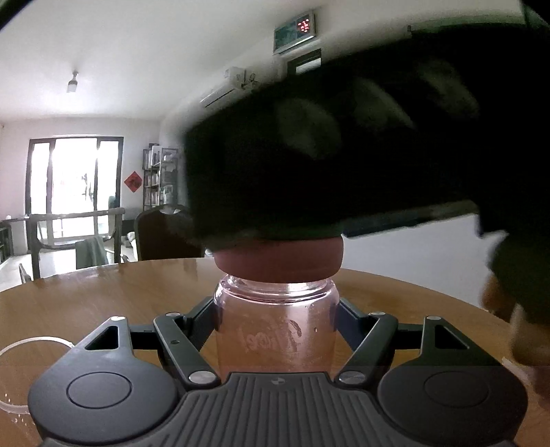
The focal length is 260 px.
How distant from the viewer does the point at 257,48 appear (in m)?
2.25

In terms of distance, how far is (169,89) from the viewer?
10.975 feet

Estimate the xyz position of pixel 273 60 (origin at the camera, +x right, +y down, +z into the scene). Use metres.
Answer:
(-0.099, -1.722, 2.092)

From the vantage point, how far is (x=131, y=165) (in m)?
4.56

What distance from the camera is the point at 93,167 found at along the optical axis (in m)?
4.07

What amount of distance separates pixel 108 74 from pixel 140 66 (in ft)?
1.84

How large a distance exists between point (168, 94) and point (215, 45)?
5.561 feet

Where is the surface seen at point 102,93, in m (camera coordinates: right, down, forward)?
(-3.033, -2.366, 2.951)

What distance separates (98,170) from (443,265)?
5804 mm

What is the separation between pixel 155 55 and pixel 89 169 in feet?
10.06

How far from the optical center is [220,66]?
283.3 cm

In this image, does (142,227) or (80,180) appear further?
(80,180)

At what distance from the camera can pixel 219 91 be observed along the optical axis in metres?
2.55

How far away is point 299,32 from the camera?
5.677 feet

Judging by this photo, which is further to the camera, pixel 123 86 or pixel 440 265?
pixel 123 86

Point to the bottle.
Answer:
(277, 327)

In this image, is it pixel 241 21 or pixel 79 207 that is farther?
pixel 79 207

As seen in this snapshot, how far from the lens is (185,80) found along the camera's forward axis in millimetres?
3134
